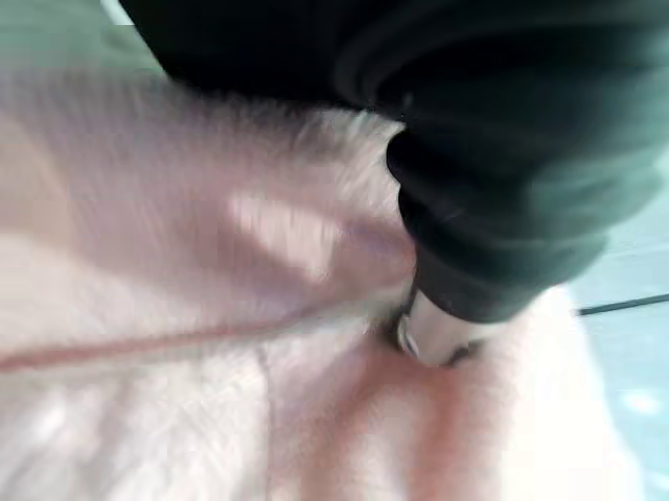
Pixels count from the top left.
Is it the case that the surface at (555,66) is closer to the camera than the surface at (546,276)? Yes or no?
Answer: yes
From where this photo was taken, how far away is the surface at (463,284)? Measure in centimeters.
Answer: 7.2 centimetres
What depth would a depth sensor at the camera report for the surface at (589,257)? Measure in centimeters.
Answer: 6.5 centimetres
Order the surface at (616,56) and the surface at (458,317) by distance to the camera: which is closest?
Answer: the surface at (616,56)
